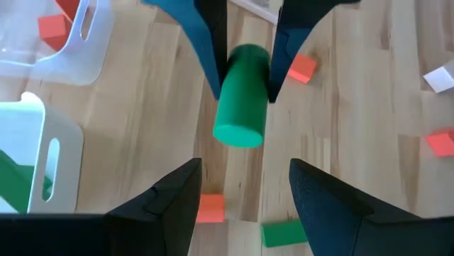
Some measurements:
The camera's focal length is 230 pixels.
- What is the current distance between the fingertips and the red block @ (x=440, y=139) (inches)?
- Roughly 12.6in.
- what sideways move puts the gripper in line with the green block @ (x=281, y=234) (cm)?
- Right by 4.9cm.
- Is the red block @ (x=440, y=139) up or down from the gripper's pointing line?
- Down.
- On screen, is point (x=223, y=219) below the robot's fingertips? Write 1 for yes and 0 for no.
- 1.
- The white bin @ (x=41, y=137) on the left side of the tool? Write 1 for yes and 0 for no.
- 1
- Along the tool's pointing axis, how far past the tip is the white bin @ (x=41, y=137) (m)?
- Roughly 0.088m.
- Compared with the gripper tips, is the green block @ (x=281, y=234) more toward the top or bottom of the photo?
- Bottom.
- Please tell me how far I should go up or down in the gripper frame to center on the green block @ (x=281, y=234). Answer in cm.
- Down by 14.4cm.
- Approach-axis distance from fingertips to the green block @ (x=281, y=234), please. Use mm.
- Roughly 107mm.
